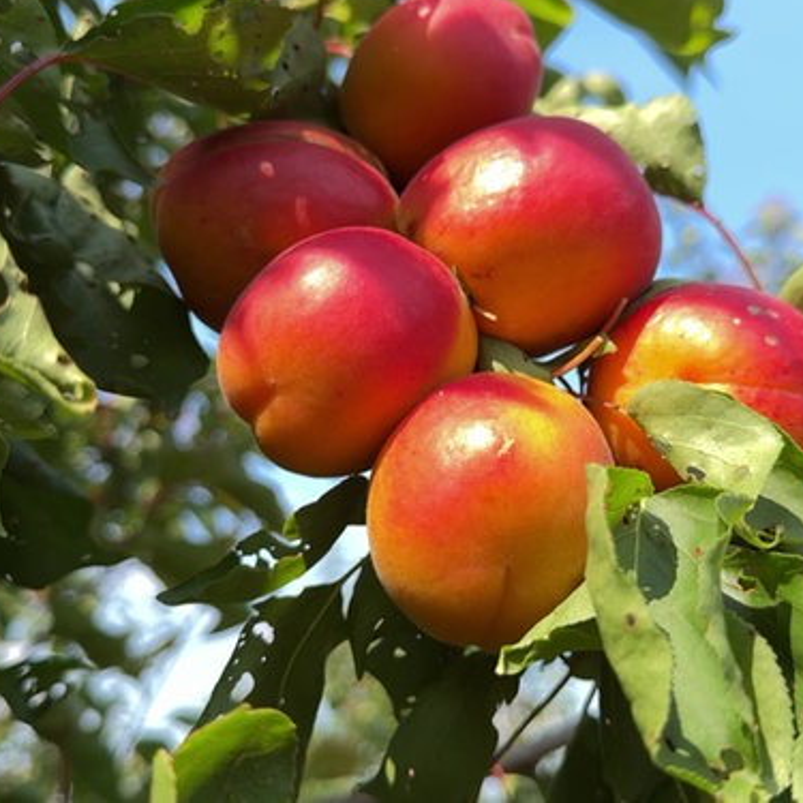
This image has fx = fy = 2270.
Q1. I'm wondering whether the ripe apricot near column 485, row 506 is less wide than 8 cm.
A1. Yes

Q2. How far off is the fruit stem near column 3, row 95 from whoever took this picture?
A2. Approx. 42.4 cm

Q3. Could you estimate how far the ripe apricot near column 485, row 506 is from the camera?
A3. Approx. 40.1 cm

